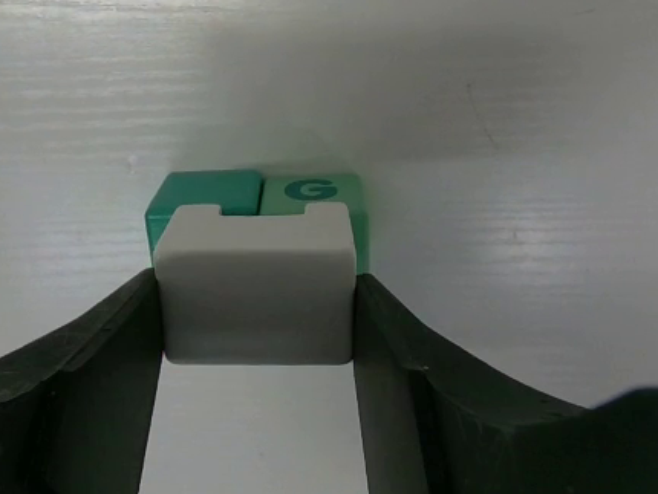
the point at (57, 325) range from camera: 20.4 centimeters.
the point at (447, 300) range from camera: 20.6 centimeters.
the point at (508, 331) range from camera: 21.3 centimeters.
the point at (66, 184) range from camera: 18.1 centimeters.
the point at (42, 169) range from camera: 17.9 centimeters.
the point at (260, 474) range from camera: 23.9 centimeters.
